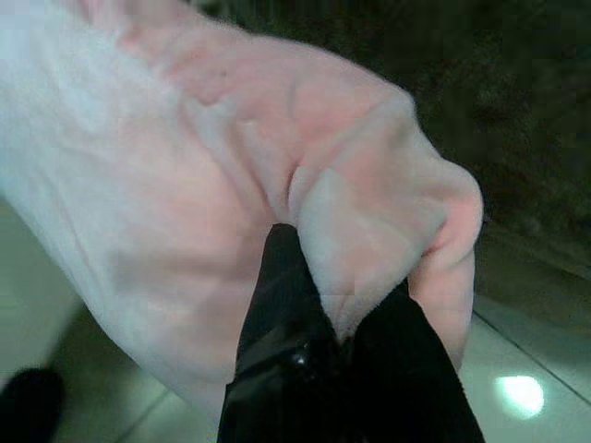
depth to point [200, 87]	0.124m.
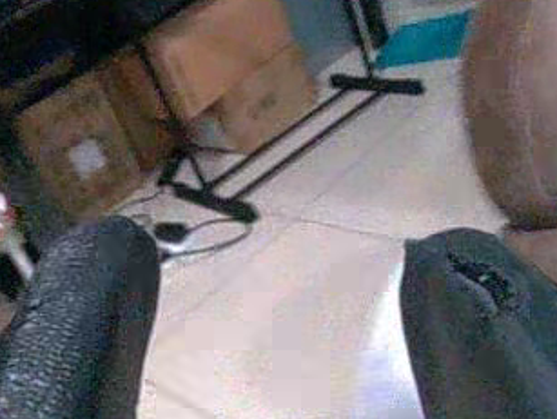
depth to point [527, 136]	0.819m.
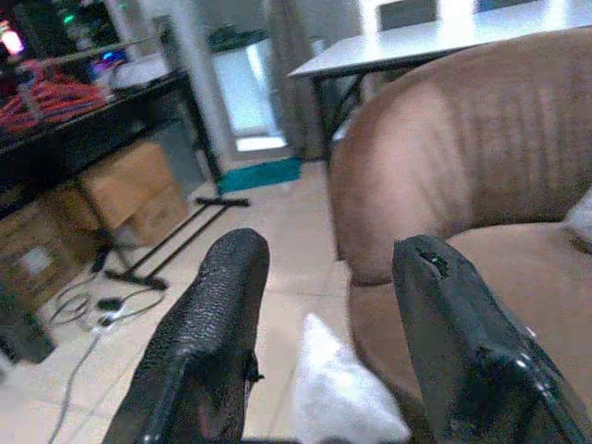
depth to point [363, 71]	1.021m.
